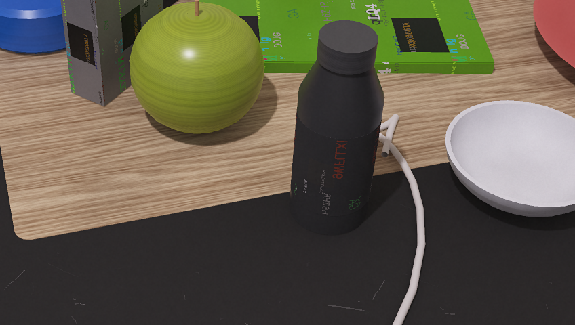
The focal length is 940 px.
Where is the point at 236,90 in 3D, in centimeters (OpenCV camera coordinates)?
(-3.0, -4.3, 55.3)

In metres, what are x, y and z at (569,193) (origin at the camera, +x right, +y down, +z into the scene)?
(0.168, 0.019, 0.560)

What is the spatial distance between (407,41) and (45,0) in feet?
0.831

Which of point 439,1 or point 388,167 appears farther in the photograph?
point 439,1

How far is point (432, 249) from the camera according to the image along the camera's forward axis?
0.527m

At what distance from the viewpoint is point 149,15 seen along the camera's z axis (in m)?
0.614

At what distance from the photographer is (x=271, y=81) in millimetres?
639

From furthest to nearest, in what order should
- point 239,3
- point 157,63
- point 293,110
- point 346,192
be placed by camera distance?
point 239,3 → point 293,110 → point 157,63 → point 346,192

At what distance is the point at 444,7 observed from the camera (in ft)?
2.323

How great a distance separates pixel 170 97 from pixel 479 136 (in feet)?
0.638

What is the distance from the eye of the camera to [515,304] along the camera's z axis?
0.500 meters

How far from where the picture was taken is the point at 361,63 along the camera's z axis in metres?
0.465

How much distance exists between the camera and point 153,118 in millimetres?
601

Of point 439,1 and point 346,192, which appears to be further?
point 439,1

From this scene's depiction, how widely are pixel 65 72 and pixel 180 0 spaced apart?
12.1 centimetres

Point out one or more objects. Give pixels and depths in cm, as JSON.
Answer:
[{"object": "bottle", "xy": [337, 131], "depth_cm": 48.1}, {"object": "bowl", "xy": [515, 156], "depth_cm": 58.6}]

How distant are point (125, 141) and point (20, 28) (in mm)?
119

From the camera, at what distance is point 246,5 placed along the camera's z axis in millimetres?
693
